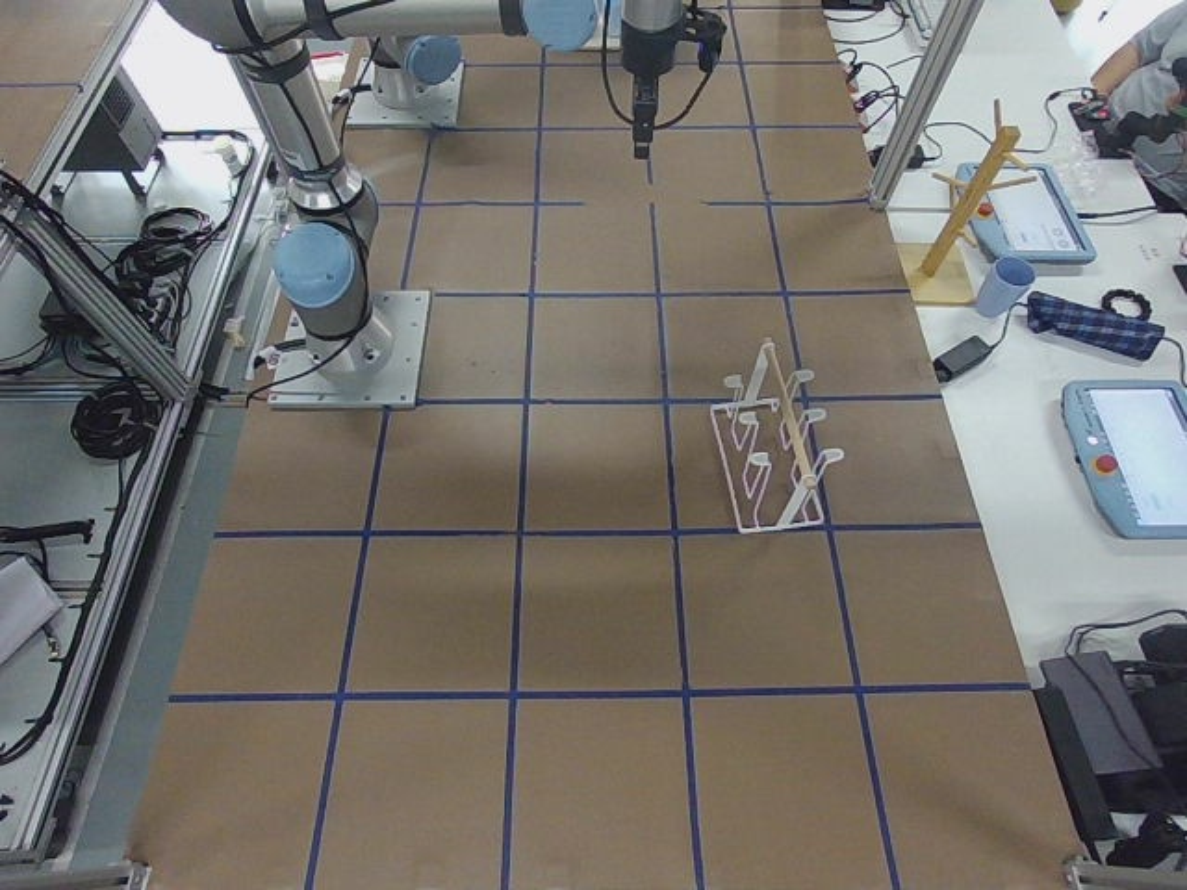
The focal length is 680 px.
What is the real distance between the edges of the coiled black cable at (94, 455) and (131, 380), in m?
0.23
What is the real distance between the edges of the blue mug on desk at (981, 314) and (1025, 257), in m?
0.12
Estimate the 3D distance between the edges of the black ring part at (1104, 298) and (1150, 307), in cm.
8.6
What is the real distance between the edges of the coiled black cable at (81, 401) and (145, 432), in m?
0.23
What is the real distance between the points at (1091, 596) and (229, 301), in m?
2.40
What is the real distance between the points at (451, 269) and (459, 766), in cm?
87.2
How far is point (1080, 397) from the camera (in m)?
1.22
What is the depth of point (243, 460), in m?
1.13
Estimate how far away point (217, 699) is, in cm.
94.3
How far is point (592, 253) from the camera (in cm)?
134.9
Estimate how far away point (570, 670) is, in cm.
95.9
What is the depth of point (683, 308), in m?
1.28
